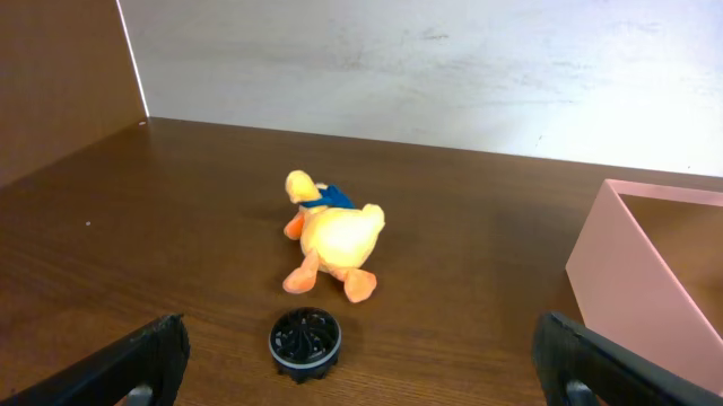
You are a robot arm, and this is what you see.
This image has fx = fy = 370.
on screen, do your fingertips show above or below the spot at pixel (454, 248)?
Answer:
Below.
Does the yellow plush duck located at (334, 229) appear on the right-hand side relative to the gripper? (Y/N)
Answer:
N.
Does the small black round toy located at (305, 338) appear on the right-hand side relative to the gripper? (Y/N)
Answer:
N.
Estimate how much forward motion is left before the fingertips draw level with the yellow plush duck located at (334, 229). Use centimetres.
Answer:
20.9
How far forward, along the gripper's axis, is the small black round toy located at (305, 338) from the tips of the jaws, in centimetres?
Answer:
12.0
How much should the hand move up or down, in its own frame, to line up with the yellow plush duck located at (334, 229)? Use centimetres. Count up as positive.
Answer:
-9.0
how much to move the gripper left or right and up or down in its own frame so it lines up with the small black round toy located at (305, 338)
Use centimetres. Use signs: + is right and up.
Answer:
-4.0, -12.8
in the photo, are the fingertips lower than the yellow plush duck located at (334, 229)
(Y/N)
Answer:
Y.
